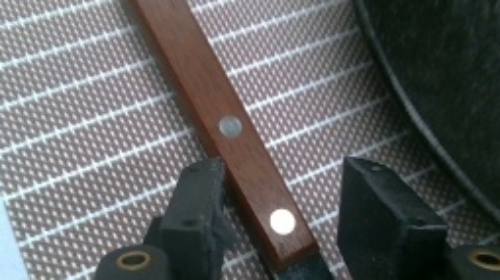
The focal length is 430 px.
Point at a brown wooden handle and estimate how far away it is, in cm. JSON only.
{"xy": [159, 8], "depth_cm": 12.2}
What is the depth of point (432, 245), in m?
0.071
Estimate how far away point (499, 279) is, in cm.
6.4
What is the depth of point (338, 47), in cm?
13.8
